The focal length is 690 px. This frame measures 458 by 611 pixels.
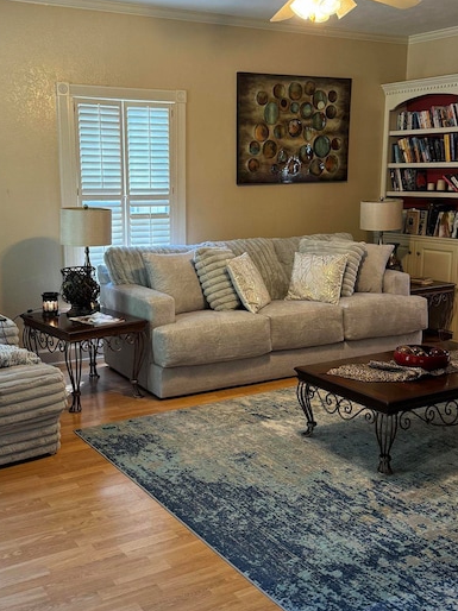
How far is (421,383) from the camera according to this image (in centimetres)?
356

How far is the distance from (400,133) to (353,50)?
2.87 feet

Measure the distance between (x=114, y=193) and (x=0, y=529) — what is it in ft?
9.65

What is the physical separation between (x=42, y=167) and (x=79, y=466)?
91.6 inches

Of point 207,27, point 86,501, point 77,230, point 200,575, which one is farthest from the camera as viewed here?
point 207,27

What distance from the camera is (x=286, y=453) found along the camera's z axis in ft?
12.2

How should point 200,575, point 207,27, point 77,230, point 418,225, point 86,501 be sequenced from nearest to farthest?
point 200,575, point 86,501, point 77,230, point 207,27, point 418,225

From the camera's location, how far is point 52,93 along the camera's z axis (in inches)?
190

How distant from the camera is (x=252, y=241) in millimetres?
5593

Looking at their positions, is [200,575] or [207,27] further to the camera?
[207,27]

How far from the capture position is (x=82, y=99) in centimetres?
496

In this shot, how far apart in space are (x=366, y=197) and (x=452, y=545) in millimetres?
4349

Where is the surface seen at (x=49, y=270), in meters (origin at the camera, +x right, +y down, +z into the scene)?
(-1.33, -0.26, 5.02)

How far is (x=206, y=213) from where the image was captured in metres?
5.66

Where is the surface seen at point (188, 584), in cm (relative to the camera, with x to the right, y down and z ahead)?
(-15, 103, 254)

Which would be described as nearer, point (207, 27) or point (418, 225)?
point (207, 27)

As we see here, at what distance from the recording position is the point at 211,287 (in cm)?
496

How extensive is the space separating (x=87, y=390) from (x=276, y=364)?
1347mm

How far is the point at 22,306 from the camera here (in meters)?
4.94

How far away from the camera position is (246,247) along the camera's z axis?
550 cm

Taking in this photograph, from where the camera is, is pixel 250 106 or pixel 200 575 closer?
pixel 200 575

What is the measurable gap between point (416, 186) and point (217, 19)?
241 cm

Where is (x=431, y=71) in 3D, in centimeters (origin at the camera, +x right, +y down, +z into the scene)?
(185, -215, 640)
